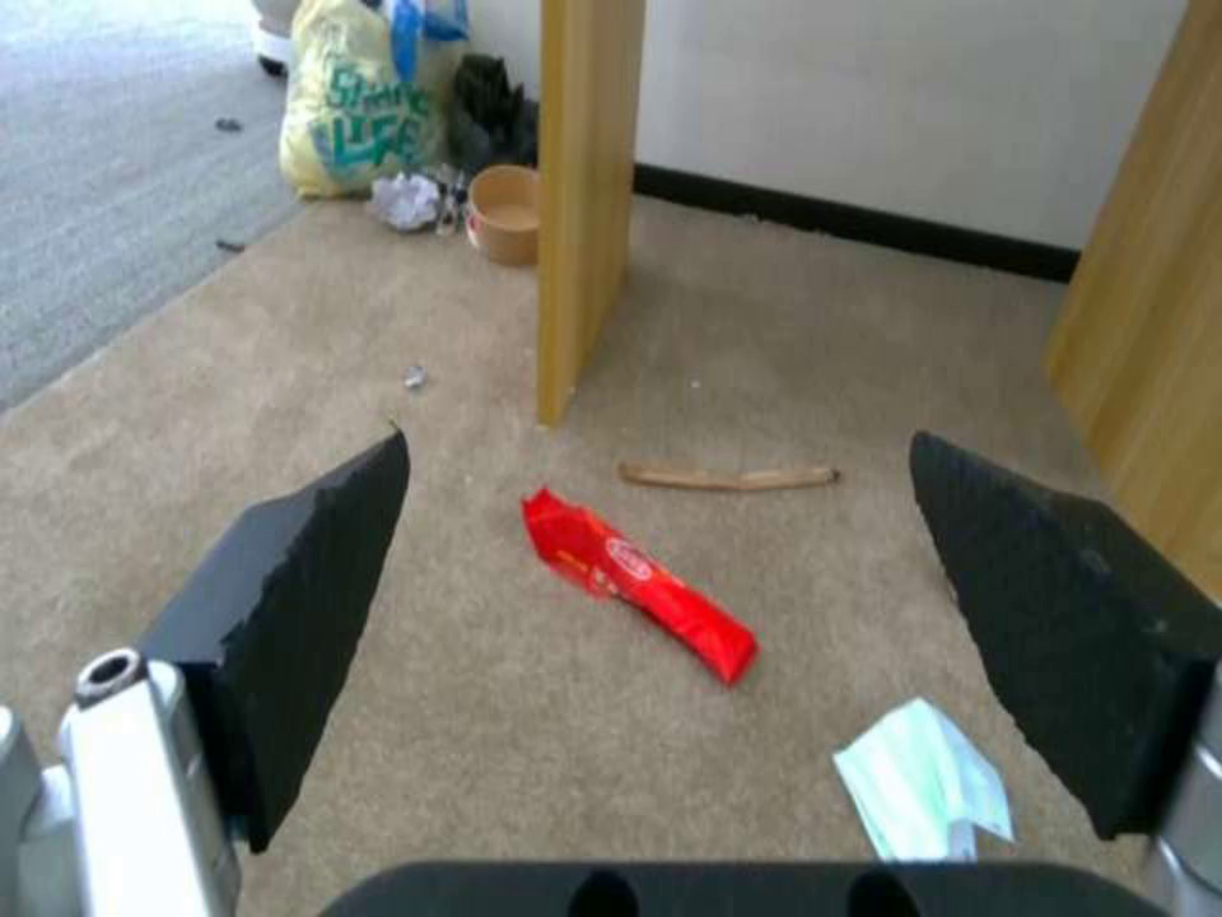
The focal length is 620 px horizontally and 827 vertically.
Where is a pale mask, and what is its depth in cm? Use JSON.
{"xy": [928, 781], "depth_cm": 44.4}
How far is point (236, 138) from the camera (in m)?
1.306
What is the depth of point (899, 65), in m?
1.064
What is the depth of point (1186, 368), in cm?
65.2
